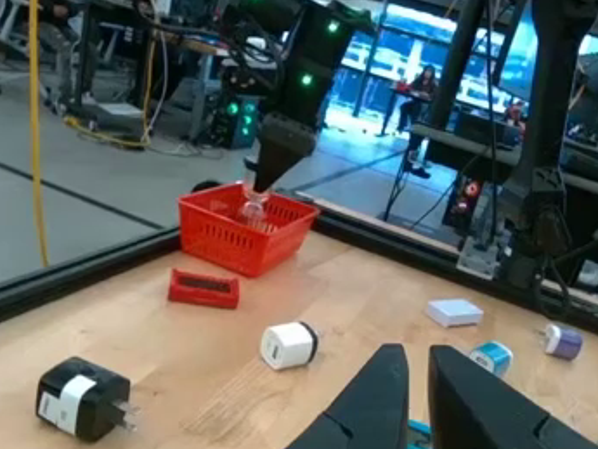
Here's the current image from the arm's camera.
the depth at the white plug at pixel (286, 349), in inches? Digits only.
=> 17.0
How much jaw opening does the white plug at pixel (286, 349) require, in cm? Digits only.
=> 4.5
